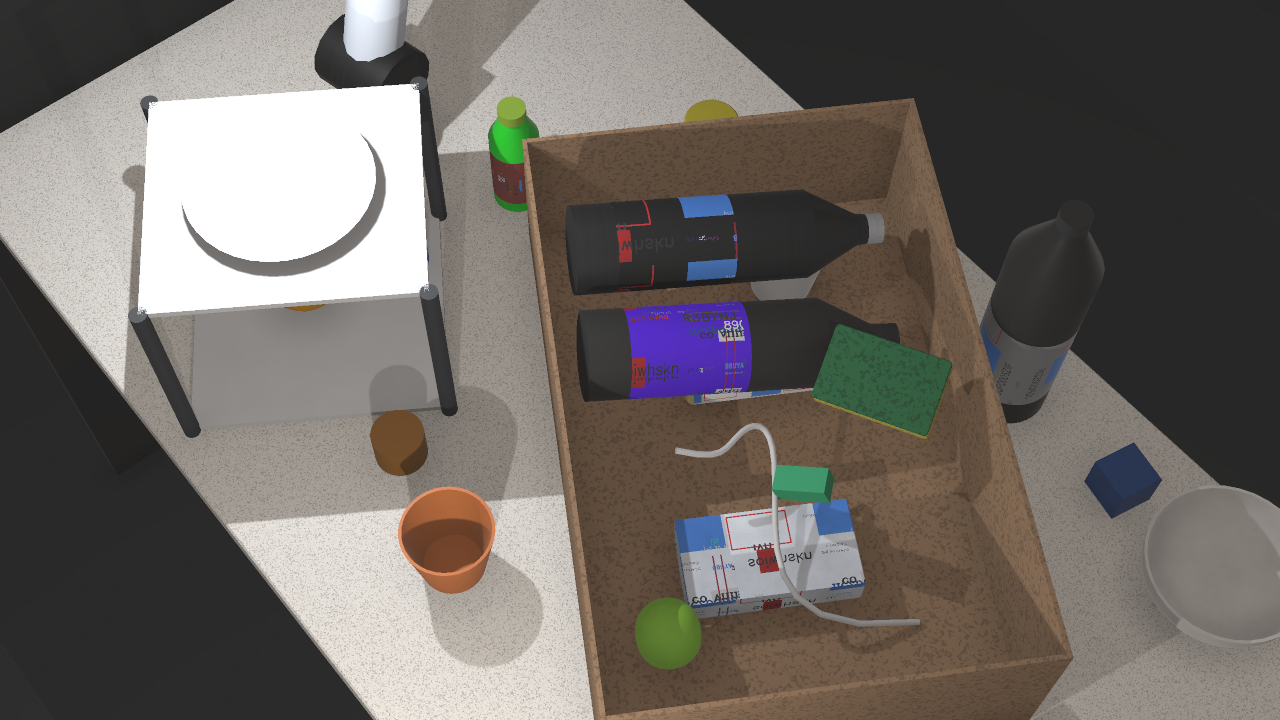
Q1. How far into the scene is the cup at (448, 538), counting from the camera (meters)? Answer in JSON.
A1. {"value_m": 1.62}

Q2. If I'm looking through this camera, how far away is the bottle at (1040, 307) (meters)? Answer in JSON.
A2. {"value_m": 1.50}

Q3. please estimate depth for pixel (609, 229)
Answer in meters. Answer in JSON.
A3. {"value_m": 1.57}

Q4. Ranking pixel (215, 535) and pixel (874, 278) by distance from the camera, which comes out farther? Answer in JSON.
A4. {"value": "pixel (215, 535)"}

Q5. Find the distance between the bottle at (1040, 307) and pixel (484, 267). Answer in meters. Answer in JSON.
A5. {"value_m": 0.60}

Q6. i need the depth for pixel (714, 370)
Answer in meters. Answer in JSON.
A6. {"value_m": 1.57}

Q7. Could you estimate how far pixel (553, 304) is from the camera (meters)? Answer in JSON.
A7. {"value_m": 1.75}

